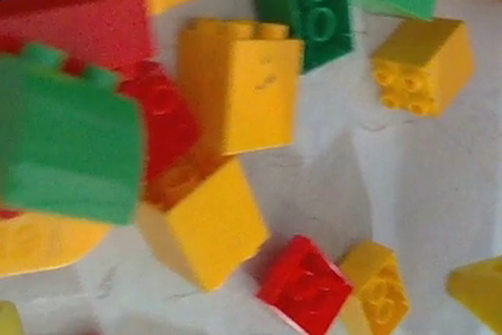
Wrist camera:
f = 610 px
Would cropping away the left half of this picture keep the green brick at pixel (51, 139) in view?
no
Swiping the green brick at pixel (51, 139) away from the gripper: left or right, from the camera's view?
left
